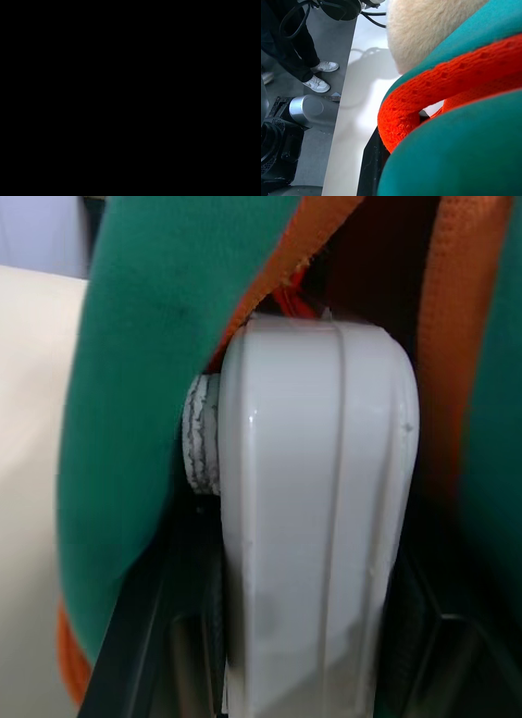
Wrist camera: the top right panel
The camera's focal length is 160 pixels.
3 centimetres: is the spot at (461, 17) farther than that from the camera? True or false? True.
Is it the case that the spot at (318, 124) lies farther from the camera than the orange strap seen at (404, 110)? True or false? True.
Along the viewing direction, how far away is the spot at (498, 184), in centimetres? The spot at (498, 184) appears at a camera distance of 4.8 centimetres.
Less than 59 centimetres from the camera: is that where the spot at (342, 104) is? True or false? True.
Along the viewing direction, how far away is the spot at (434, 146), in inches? The z-distance from the camera to the spot at (434, 146) is 2.0 inches.
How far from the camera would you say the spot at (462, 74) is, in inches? Seen from the camera, the spot at (462, 74) lies at a depth of 1.9 inches.
